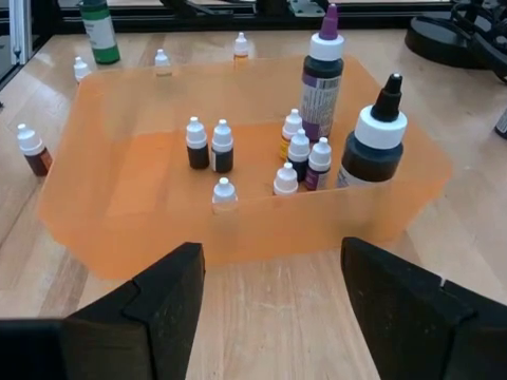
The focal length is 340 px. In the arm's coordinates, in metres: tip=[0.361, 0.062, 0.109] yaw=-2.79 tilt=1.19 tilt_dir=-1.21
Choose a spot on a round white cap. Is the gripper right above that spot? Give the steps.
Round white cap: at (379, 135)
Spot straight below the gripper: (267, 379)
Error right in the picture ~ 0.067 m
Error up in the picture ~ 0.096 m
Picture right, in the arm's axes = (cos(yaw), sin(yaw)) = (cos(-2.79), sin(-2.79)) = (-0.939, -0.344)
Picture up, in the arm's axes = (-sin(yaw), cos(yaw)) = (0.344, -0.939)
Move = error right * picture right + error up * picture up = 0.067 * (-0.939, -0.344) + 0.096 * (0.344, -0.939) = (-0.030, -0.113) m
New position = tip + move = (0.361, 0.062) + (-0.030, -0.113) = (0.331, -0.051) m
Length of the move = sqrt((-0.030)**2 + (-0.113)**2) = 0.117 m
Lined up (within 0.02 m)? 0.117 >= 0.02, so no
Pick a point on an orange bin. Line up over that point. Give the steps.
Orange bin: at (126, 200)
Spot straight below the gripper: (267, 379)
Error right in the picture ~ -0.109 m
Error up in the picture ~ 0.137 m
Picture right, in the arm's axes = (cos(yaw), sin(yaw)) = (cos(-2.79), sin(-2.79)) = (-0.939, -0.344)
Picture up, in the arm's axes = (-sin(yaw), cos(yaw)) = (0.344, -0.939)
Move = error right * picture right + error up * picture up = -0.109 * (-0.939, -0.344) + 0.137 * (0.344, -0.939) = (0.149, -0.091) m
New position = tip + move = (0.361, 0.062) + (0.149, -0.091) = (0.510, -0.029) m
Length of the move = sqrt(0.149**2 + (-0.091)**2) = 0.175 m
Lined up to begin with (within 0.02 m)? 0.175 >= 0.02, so no
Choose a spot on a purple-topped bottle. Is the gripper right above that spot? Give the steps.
Purple-topped bottle: at (322, 63)
Spot straight below the gripper: (267, 379)
Error right in the picture ~ 0.055 m
Error up in the picture ~ 0.209 m
Picture right, in the arm's axes = (cos(yaw), sin(yaw)) = (cos(-2.79), sin(-2.79)) = (-0.939, -0.344)
Picture up, in the arm's axes = (-sin(yaw), cos(yaw)) = (0.344, -0.939)
Move = error right * picture right + error up * picture up = 0.055 * (-0.939, -0.344) + 0.209 * (0.344, -0.939) = (0.020, -0.215) m
New position = tip + move = (0.361, 0.062) + (0.020, -0.215) = (0.381, -0.153) m
Length of the move = sqrt(0.020**2 + (-0.215)**2) = 0.216 m
Lined up (within 0.02 m)? 0.216 >= 0.02, so no
